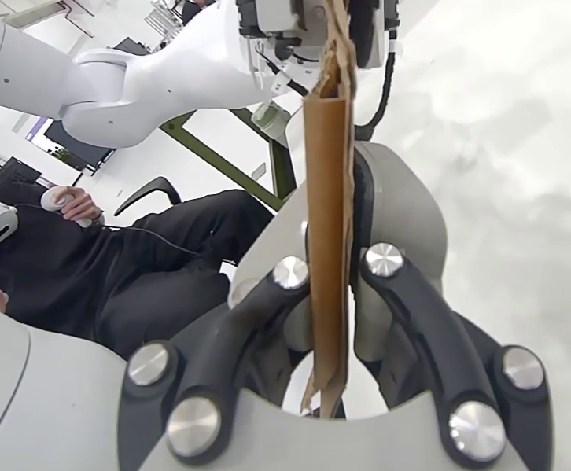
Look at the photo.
Next: the spot at pixel (x=138, y=343) or the spot at pixel (x=161, y=189), which is closer to the camera?
the spot at pixel (x=138, y=343)
Need the camera-distance difference: the spot at pixel (x=480, y=1) minus the spot at pixel (x=534, y=80). A rough figure will do. Say it as you would aloud.
eleven centimetres
Which is closest to the camera between the spot at pixel (x=124, y=80) and the spot at pixel (x=426, y=415)?
the spot at pixel (x=426, y=415)
depth from camera for the spot at pixel (x=67, y=3)
A rough figure will do. Say it as you would aloud.
five hundred sixty-three centimetres
